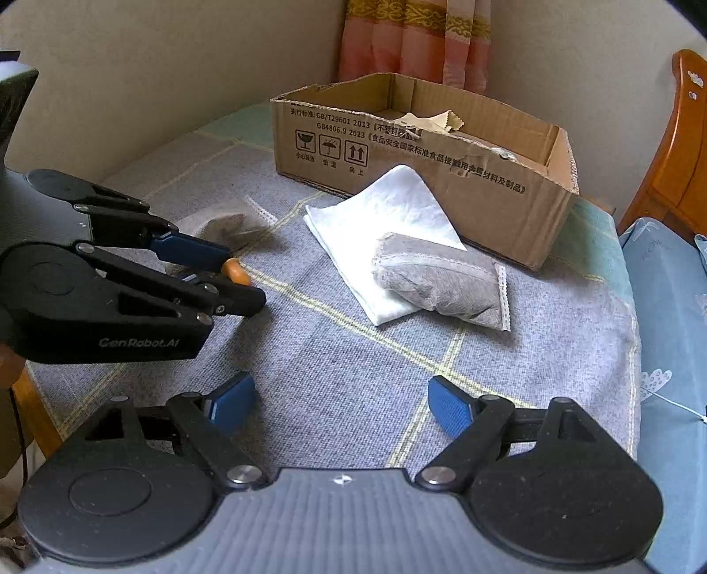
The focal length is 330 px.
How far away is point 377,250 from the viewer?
210 millimetres

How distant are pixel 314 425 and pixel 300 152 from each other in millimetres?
218

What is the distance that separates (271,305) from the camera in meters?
0.191

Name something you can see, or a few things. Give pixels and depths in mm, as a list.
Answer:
- filled pouch (442,282): 183 mm

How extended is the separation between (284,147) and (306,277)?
0.136 m

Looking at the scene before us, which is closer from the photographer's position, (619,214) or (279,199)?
(279,199)

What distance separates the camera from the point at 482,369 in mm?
172

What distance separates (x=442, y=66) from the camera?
0.552 m

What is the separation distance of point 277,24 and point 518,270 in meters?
0.556

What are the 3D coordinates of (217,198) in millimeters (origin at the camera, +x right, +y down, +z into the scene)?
(-111, -92, 263)

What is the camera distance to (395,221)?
0.234 metres

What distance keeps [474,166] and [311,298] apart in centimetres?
13.8

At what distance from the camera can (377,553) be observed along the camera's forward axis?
0.037 meters

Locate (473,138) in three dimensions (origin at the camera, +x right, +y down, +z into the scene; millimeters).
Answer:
(172, -219, 373)

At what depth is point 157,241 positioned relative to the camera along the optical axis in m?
0.158

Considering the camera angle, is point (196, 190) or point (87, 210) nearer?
point (87, 210)

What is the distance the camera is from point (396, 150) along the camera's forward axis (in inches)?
8.46

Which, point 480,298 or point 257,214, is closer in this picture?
point 480,298
